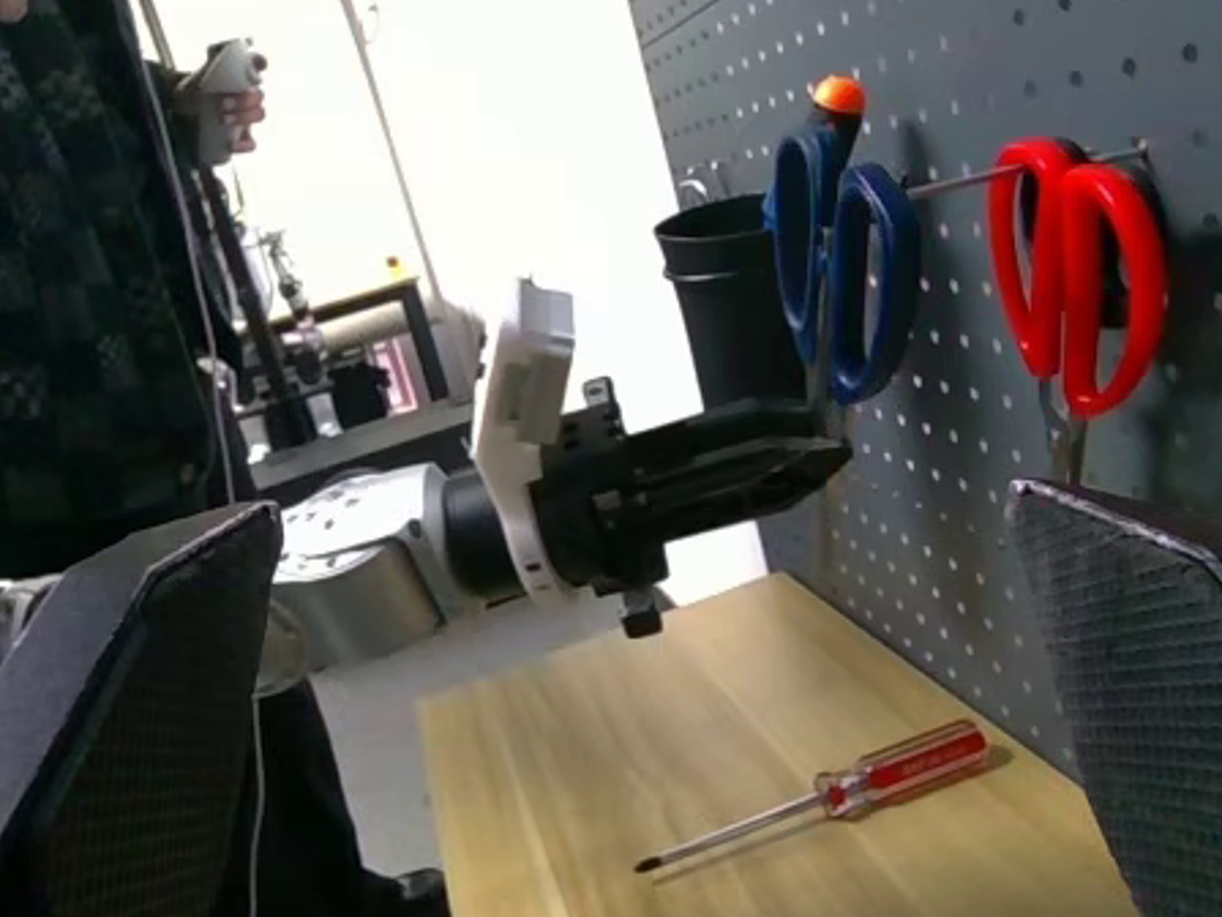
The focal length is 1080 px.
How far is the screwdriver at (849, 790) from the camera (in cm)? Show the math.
True span ~ 17.5 cm
Endpoints: (646, 872), (982, 737)
Apparent span = sqrt((982 - 646)**2 + (872 - 737)**2) = 362 px
Depth = focal length * true span / apparent span = 1080 * 17.5 / 362 = 52.2 cm
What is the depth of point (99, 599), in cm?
7.5
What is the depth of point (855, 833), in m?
0.49
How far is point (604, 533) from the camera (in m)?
0.39
